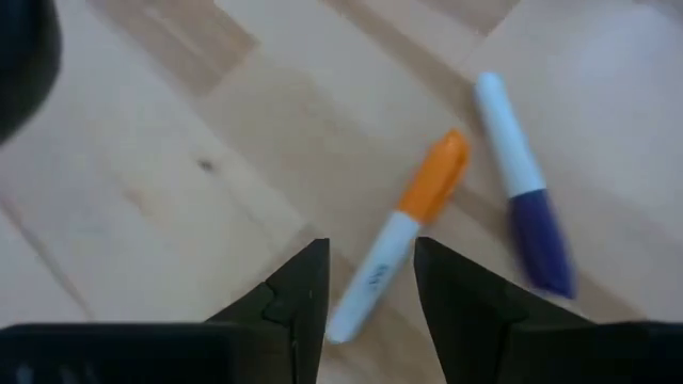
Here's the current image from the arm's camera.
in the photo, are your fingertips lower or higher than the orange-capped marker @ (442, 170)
Lower

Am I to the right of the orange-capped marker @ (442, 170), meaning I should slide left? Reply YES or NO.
NO

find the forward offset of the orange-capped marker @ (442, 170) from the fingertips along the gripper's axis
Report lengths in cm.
Approximately 2.7 cm

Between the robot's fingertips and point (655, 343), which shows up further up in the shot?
The robot's fingertips

